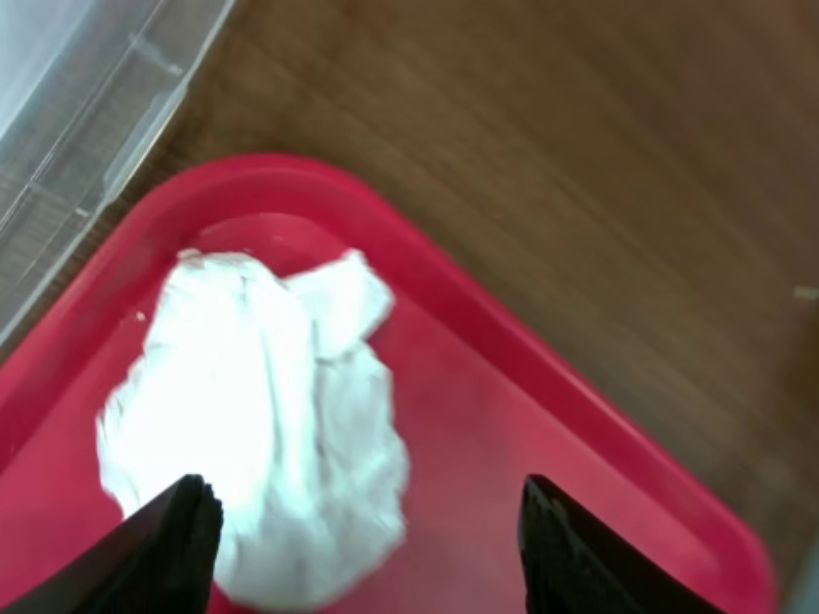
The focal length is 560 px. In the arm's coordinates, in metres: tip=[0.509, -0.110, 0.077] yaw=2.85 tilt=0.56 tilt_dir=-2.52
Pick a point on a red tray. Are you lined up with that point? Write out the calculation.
Red tray: at (2, 509)
Spot straight below the gripper: (285, 422)
Error right in the image: about -0.072 m
Error up in the image: about -0.023 m
Image right, in the arm's axes = (cos(yaw), sin(yaw)) = (cos(2.85), sin(2.85)) = (-0.958, 0.287)
Image up, in the arm's axes = (-sin(yaw), cos(yaw)) = (-0.287, -0.958)
Move = error right * image right + error up * image up = -0.072 * (-0.958, 0.287) + (-0.023) * (-0.287, -0.958) = (0.076, 0.001) m
Target = tip + move = (0.509, -0.110) + (0.076, 0.001) = (0.585, -0.109) m
Length of the move = sqrt(0.076^2 + 0.001^2) = 0.076 m
Lined up (within 0.02 m)? 0.076 >= 0.02, so no
